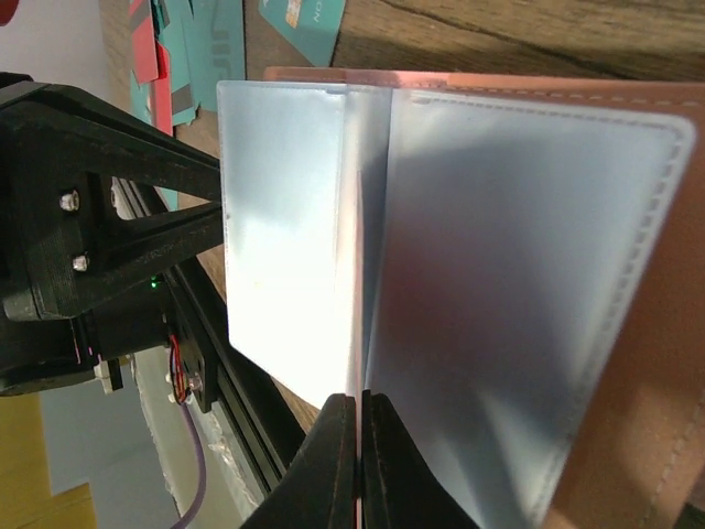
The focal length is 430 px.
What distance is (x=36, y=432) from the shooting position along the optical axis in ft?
11.176

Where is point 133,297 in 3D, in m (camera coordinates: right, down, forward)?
(-0.173, 0.026, 0.342)

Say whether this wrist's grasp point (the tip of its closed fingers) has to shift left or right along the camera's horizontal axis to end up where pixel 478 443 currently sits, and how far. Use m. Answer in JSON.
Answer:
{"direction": "right", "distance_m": 0.026}

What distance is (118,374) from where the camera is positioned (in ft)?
4.181

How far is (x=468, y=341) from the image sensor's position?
0.089 meters

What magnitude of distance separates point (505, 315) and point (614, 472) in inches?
1.45

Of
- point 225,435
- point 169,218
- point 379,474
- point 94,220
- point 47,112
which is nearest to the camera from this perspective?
point 379,474

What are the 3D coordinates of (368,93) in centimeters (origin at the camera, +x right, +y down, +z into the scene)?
(0.4, -3.7, 9.2)

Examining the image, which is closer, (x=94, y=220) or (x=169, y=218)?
(x=94, y=220)

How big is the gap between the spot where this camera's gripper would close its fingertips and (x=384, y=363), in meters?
0.019

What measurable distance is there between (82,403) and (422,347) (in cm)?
437.7

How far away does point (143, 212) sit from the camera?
0.437m

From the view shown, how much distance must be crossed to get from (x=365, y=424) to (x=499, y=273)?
3.7 cm

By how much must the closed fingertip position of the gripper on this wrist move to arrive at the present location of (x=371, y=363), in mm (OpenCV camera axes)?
(4, -8, 20)

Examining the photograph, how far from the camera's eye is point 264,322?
150 millimetres

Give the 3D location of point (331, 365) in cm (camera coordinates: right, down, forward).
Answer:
(-0.6, 3.0, 12.7)

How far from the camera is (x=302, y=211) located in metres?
0.120

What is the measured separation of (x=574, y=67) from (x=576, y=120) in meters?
0.015

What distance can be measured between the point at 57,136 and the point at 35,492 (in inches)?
160.99

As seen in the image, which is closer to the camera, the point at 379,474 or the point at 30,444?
the point at 379,474

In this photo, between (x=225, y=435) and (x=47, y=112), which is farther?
(x=225, y=435)

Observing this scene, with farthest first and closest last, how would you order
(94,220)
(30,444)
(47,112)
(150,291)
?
(30,444), (150,291), (94,220), (47,112)

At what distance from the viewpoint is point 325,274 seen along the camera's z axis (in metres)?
0.120

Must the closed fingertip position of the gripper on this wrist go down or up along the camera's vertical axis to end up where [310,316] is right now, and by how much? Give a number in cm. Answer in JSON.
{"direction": "up", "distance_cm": 1.9}

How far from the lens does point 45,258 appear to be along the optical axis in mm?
130

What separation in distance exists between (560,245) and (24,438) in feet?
14.480

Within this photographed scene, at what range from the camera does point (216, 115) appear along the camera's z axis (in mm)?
220
